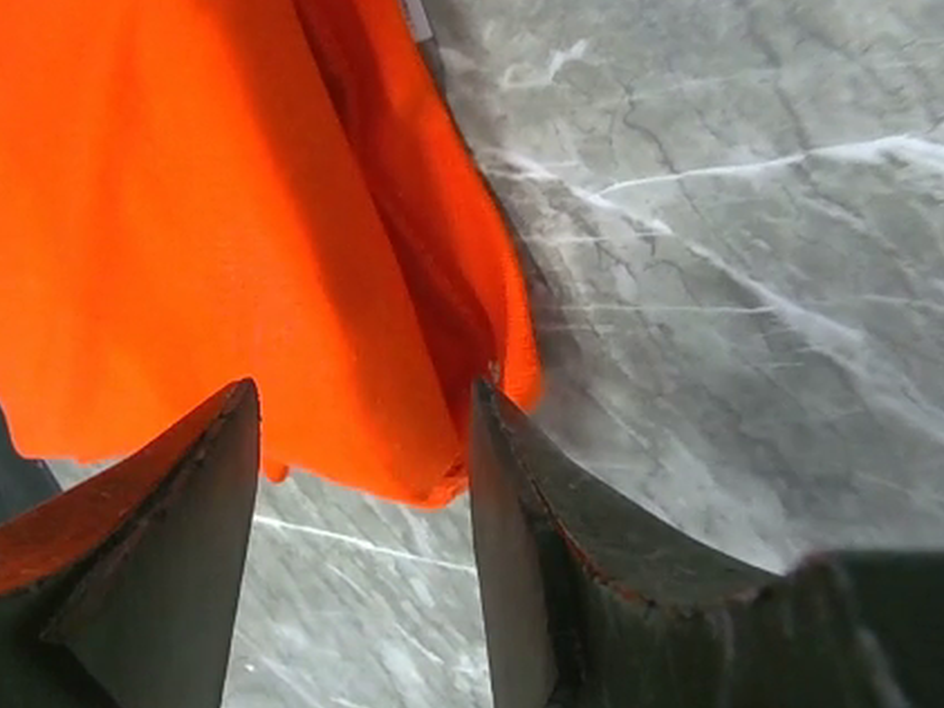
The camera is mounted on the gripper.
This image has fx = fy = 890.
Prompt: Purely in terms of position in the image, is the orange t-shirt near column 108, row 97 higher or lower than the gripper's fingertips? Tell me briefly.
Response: In the image, the orange t-shirt near column 108, row 97 appears higher than the gripper's fingertips.

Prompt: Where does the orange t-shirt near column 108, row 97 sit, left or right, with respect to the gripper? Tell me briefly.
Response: Left, that's it.

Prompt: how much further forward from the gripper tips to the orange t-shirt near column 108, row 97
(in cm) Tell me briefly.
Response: Roughly 6.4 centimetres.

